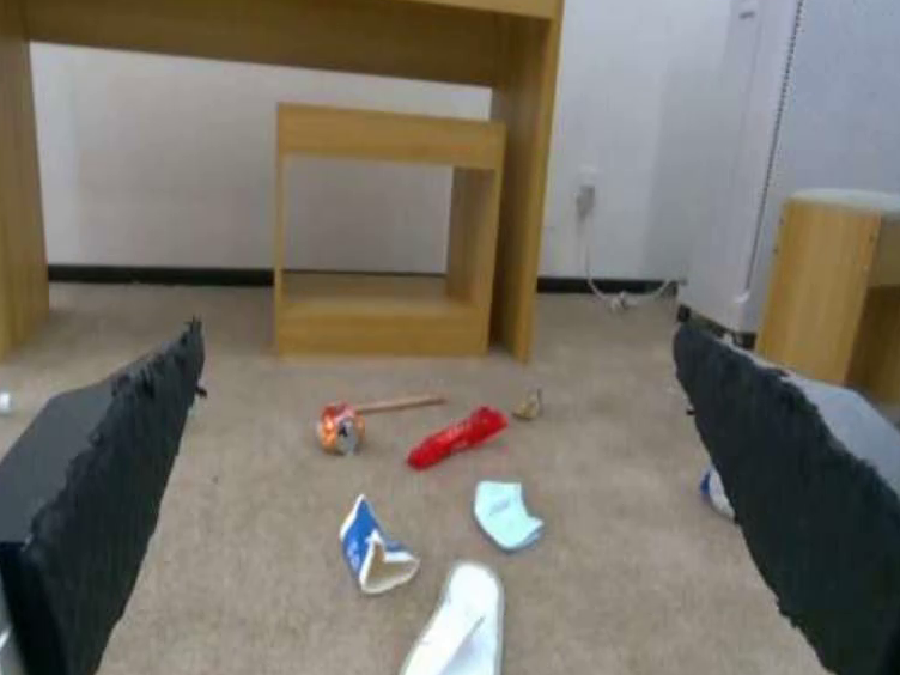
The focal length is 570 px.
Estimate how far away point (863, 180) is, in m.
1.756
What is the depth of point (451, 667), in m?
0.651
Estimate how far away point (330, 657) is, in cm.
69.7
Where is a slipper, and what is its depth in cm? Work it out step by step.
Position in the image: (451, 672)
Edge pixels: (417, 641), (501, 650)
Apparent size = sqrt((501 - 417)^2 + (650 - 641)^2) = 84 px
True size ≈ 10.3 cm
Distance from the camera = focal length * true size / apparent size = 570 * 10.3 / 84 = 69.9 cm
